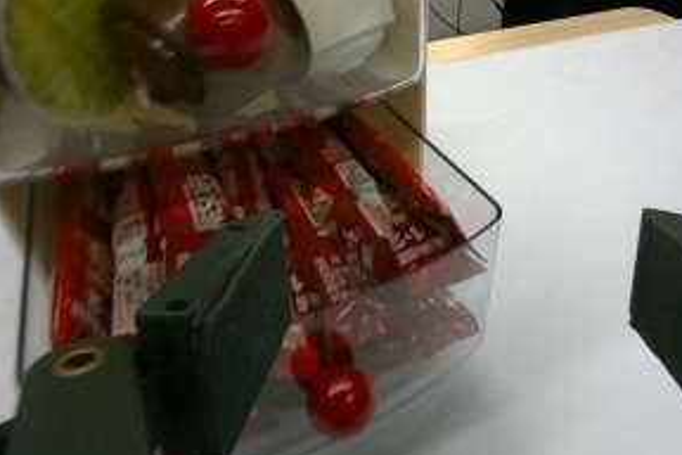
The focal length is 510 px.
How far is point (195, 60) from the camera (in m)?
0.12
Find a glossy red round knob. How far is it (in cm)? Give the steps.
Location: (228, 20)
Opposite edges: (188, 26), (268, 26)
Apparent size = 268 − 188 = 80 px
Real size ≈ 1.6 cm
Depth = focal length × real size ÷ apparent size = 510 × 1.6 ÷ 80 = 10.2 cm
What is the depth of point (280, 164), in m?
0.19
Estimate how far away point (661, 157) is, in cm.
31.6
